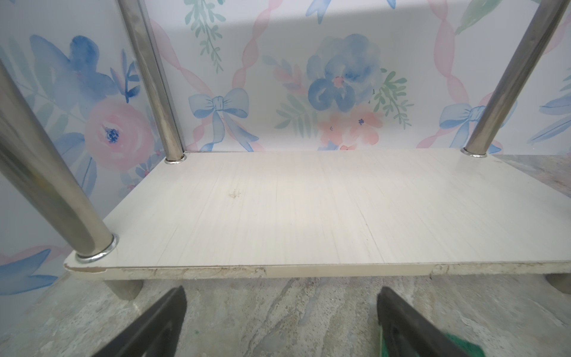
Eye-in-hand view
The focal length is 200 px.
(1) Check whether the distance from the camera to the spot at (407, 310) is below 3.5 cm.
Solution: No.
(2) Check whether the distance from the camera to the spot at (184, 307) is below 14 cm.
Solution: Yes.
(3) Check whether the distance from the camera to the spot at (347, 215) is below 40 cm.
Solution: Yes.
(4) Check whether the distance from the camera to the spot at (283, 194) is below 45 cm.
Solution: Yes.
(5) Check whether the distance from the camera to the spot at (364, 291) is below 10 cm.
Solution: No.
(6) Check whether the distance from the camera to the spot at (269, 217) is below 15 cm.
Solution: No.
